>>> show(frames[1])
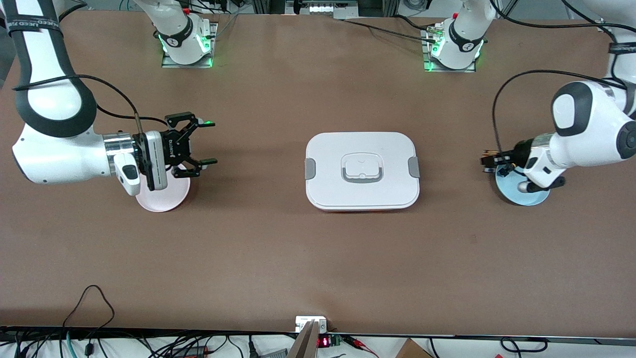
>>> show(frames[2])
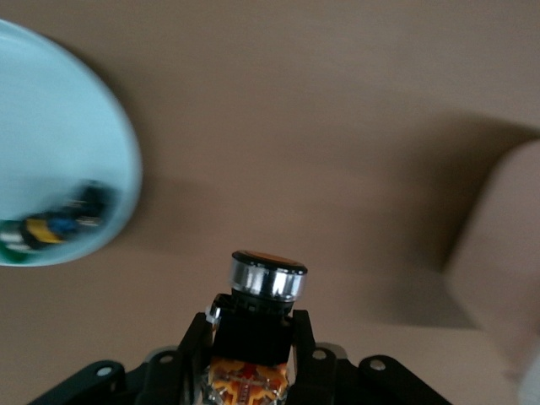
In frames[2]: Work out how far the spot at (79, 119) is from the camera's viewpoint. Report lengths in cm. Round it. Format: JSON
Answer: {"answer_cm": 25}
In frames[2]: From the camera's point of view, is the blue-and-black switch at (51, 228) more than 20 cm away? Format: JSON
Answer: {"answer": true}
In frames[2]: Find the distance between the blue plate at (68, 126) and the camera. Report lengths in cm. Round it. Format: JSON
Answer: {"answer_cm": 25}
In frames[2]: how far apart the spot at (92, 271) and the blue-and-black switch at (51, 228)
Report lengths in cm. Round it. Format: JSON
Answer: {"answer_cm": 8}
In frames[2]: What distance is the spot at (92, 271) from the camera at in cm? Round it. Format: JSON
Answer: {"answer_cm": 31}
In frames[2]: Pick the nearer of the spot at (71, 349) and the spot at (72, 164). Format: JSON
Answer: {"answer": "spot at (72, 164)"}
